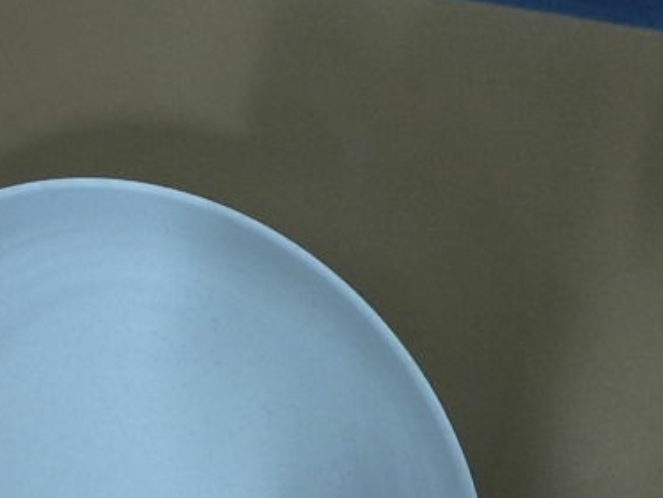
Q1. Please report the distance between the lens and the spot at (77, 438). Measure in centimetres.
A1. I'd estimate 27.4 centimetres.

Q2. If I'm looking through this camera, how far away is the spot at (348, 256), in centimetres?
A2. About 25.2 centimetres from the camera.

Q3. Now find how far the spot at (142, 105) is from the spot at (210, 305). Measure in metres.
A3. Close to 0.067 metres.

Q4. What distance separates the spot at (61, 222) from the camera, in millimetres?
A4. It's roughly 249 millimetres from the lens.

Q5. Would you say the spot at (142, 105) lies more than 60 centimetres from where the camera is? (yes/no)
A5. no

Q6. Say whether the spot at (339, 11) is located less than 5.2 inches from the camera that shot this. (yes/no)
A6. no

